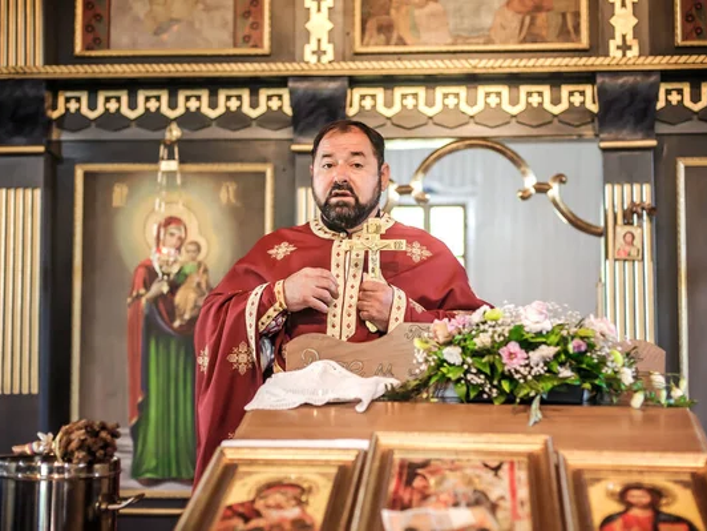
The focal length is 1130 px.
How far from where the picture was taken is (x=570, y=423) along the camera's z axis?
2734mm

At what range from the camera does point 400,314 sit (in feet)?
13.4

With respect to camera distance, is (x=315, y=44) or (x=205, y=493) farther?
(x=315, y=44)

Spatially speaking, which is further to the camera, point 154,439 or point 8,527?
point 154,439

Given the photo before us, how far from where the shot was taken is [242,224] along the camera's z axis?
7.54 meters

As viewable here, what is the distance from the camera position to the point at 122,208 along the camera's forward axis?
25.0 ft

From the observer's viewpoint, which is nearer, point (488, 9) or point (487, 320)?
point (487, 320)

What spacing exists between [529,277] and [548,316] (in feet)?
28.2

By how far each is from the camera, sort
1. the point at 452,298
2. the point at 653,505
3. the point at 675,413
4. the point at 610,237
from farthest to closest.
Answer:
the point at 610,237, the point at 452,298, the point at 675,413, the point at 653,505

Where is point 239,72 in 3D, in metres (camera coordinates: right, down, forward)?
(-0.74, -1.26, 7.38)

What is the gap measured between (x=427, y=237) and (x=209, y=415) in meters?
1.24

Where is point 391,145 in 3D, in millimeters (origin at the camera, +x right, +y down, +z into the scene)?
(253, -798, 7533)

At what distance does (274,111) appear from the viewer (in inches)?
295

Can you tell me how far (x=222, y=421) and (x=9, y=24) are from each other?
4.55 m

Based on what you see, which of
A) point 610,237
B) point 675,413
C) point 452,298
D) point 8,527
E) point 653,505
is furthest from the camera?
point 610,237

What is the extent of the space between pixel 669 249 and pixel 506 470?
512cm

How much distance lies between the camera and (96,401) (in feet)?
24.5

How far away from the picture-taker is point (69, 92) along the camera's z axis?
761 centimetres

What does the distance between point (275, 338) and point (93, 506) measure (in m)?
0.93

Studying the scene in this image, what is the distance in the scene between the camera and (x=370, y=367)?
3.45 metres

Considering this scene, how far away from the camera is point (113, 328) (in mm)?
7547

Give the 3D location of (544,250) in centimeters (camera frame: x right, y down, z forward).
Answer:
(200, -15, 1181)

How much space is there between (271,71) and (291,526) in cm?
532
